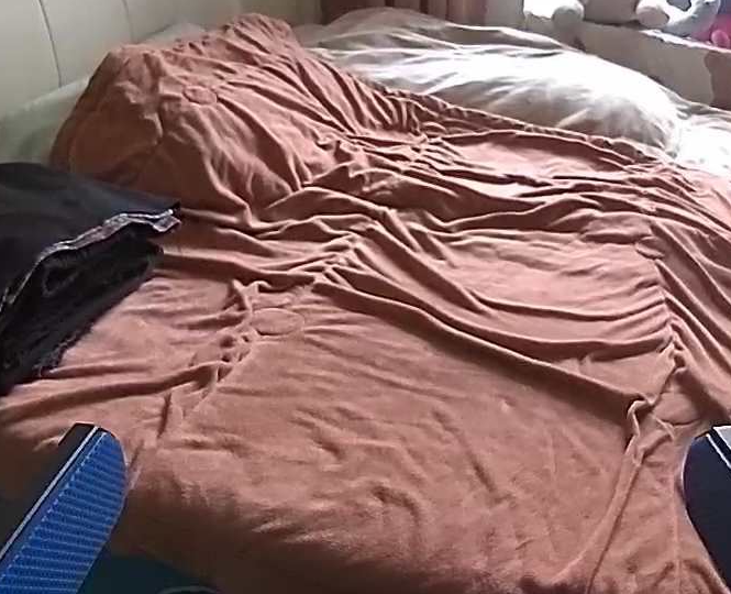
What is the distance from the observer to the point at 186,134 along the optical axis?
81.7cm

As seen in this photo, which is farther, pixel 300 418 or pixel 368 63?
pixel 368 63

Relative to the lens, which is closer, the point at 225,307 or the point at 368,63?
the point at 225,307

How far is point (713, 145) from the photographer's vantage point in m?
1.318

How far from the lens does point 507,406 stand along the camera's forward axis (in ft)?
1.806

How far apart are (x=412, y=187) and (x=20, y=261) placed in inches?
22.44

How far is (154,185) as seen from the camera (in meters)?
0.799

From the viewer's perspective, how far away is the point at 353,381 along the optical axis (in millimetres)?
569

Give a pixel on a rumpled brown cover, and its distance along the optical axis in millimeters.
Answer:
(502, 327), 661 millimeters

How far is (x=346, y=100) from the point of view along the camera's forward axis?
3.826 ft

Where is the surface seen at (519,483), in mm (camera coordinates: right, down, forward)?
(110, 136, 467)

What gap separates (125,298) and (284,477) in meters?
0.299

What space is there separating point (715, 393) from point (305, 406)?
357mm

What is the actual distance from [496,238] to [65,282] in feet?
1.753

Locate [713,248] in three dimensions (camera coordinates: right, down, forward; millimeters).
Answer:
(475, -59, 833)

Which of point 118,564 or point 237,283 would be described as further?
point 237,283

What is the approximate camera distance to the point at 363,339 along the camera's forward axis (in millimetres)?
626

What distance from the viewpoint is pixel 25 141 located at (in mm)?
837

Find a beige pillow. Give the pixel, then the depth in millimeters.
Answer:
(502,90), 1266 millimeters
